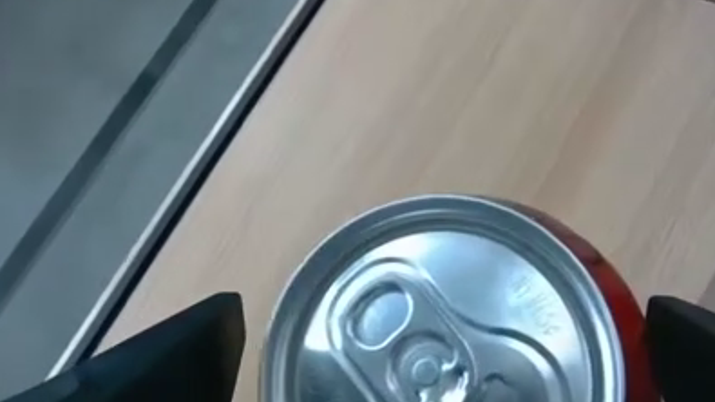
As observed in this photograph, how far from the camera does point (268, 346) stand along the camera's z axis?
9.5 centimetres

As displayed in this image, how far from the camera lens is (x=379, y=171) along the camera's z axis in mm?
237

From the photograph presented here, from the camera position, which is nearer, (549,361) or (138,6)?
(549,361)

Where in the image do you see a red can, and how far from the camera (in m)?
(440, 375), 0.081 m

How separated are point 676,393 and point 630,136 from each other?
13.3 cm

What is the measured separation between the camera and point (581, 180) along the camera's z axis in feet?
0.675

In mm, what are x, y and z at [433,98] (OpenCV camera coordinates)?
(31, -41, 238)

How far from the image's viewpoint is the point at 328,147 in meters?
0.249

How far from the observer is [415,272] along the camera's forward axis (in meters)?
0.089

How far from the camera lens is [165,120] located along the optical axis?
1.521 meters

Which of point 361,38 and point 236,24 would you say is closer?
point 361,38

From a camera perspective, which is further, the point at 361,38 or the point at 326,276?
the point at 361,38

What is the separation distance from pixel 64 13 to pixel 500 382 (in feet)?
6.682

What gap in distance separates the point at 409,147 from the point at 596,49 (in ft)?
0.263

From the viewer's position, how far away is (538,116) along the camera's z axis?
0.219 m

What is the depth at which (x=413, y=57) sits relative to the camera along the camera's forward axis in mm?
249

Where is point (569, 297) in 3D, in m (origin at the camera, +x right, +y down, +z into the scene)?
(0.030, 0.014, 0.082)

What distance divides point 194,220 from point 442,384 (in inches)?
7.89
